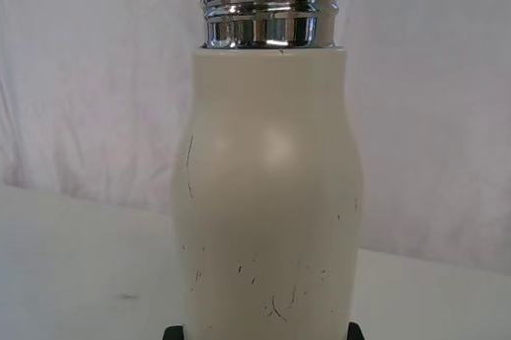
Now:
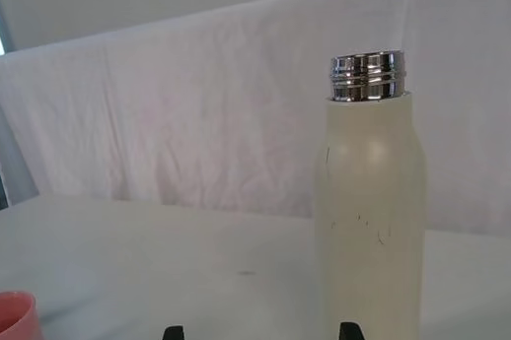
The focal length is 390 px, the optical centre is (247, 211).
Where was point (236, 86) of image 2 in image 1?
[150, 55]
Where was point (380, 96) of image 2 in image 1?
[288, 41]
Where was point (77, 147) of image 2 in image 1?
out of view
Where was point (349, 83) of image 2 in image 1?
[233, 11]
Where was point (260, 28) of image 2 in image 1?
out of view
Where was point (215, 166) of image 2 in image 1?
[124, 151]
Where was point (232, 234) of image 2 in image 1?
[130, 238]
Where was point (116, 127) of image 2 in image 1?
[6, 94]
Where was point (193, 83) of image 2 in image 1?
[99, 47]
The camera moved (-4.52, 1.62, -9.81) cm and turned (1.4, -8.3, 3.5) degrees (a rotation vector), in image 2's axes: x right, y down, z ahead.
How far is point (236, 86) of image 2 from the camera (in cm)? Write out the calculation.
In image 1: (150, 55)
Lens distortion: small
With the camera's turn undone = (150, 55) rotated by (-1.4, 8.3, -3.5) degrees = (200, 74)
Parallax in x = 200 − 236 = -36 px
Pixels from centre = 200 − 247 = -47 px
Depth = (focal length × move right − pixels from centre × move ahead) / parallax = (390 × (-4.52) − (-47) × (-9.81)) / (-36) = (-1762.8 − 461.07) / (-36) = -2223.87 / (-36) = 61.8 cm
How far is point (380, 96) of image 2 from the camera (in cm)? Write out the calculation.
In image 1: (288, 41)
Lens distortion: small
With the camera's turn undone = (288, 41) rotated by (-1.4, 8.3, -3.5) degrees = (335, 44)
Parallax in y = 44 − 96 = -52 px
Pixels from centre = 44 − 211 = -167 px
Depth = (focal length × move down − pixels from centre × move ahead) / parallax = (390 × 1.62 − (-167) × (-9.81)) / (-52) = (631.8 − 1638.27) / (-52) = -1006.47 / (-52) = 19.4 cm
